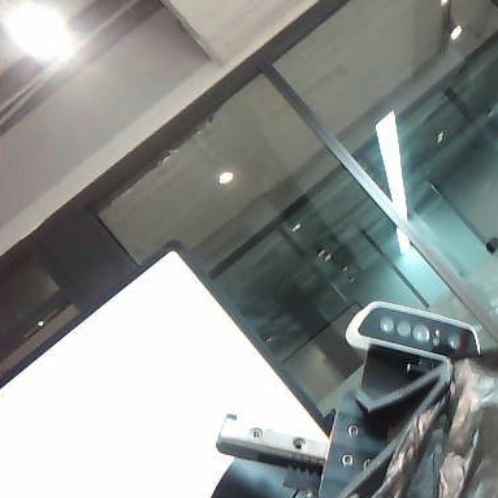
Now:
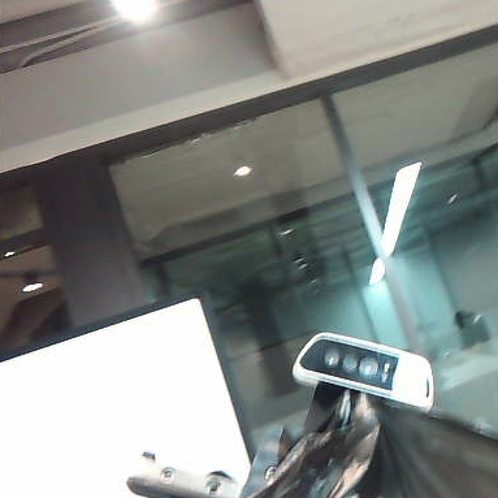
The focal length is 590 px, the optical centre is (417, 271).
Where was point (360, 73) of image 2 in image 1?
[291, 30]
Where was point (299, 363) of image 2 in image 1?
moved
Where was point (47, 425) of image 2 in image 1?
[81, 410]
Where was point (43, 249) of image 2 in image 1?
[69, 308]
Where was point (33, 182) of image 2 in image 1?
[35, 252]
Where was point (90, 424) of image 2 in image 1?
[119, 395]
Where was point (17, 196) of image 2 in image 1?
[27, 271]
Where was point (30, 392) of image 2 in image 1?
[55, 386]
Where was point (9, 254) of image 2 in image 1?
[40, 324]
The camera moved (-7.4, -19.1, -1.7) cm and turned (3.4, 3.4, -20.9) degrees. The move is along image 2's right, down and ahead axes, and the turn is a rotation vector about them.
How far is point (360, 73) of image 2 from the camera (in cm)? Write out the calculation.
Same point in image 1: (291, 30)
Lens distortion: small
Without the rotation = (291, 30) rotated by (-3.4, -3.4, 20.9) degrees = (345, 32)
Shift in y = 32 - 73 = -41 px
Pixels from centre = 32 - 271 = -239 px
Depth = (focal length * move down - pixels from centre * move ahead) / shift = (590 * (-19.1) - (-239) * (-1.7)) / (-41) = (-11269 - 406.3) / (-41) = -11675.3 / (-41) = 284.8 cm
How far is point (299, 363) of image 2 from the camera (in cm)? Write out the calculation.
Same point in image 1: it moved, so can't triangulate
Depth ≈ 31.7 cm
